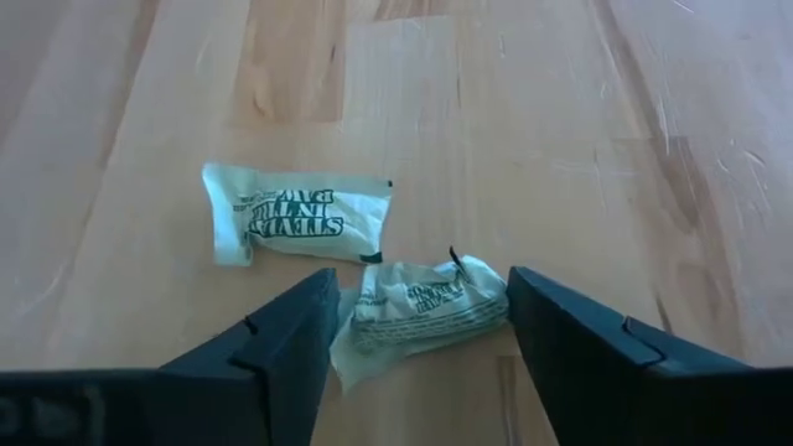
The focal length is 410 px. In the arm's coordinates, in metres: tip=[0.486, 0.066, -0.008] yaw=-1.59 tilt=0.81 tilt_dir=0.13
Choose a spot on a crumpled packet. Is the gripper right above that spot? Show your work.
Crumpled packet: at (421, 304)
Going straight down, the gripper lands at: (432, 292)
Offset right in the image ≈ -0.003 m
Offset up in the image ≈ -0.004 m
Image right, in the arm's axes = (cos(yaw), sin(yaw)) = (cos(-1.59), sin(-1.59)) = (-0.019, -1.000)
Image up, in the arm's axes = (-sin(yaw), cos(yaw)) = (1.000, -0.019)
Move = offset right · image right + offset up · image up = -0.003 · (-0.019, -1.000) + (-0.004) · (1.000, -0.019) = (-0.004, 0.003) m
Goal = tip + move = (0.486, 0.066) + (-0.004, 0.003) = (0.482, 0.069) m
Length of the move = √((-0.004)² + 0.003²) = 0.005 m
Lined up (within 0.02 m)? 0.005 < 0.02, so yes
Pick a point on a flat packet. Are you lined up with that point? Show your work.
Flat packet: at (297, 213)
Going straight down, the gripper lands at: (432, 292)
Offset right in the image ≈ -0.036 m
Offset up in the image ≈ 0.022 m
Image right, in the arm's axes = (cos(yaw), sin(yaw)) = (cos(-1.59), sin(-1.59)) = (-0.019, -1.000)
Image up, in the arm's axes = (-sin(yaw), cos(yaw)) = (1.000, -0.019)
Move = offset right · image right + offset up · image up = -0.036 · (-0.019, -1.000) + 0.022 · (1.000, -0.019) = (0.023, 0.036) m
Goal = tip + move = (0.486, 0.066) + (0.023, 0.036) = (0.509, 0.102) m
Length of the move = √(0.023² + 0.036²) = 0.043 m
Lined up (within 0.02 m)? 0.043 ≥ 0.02, so no
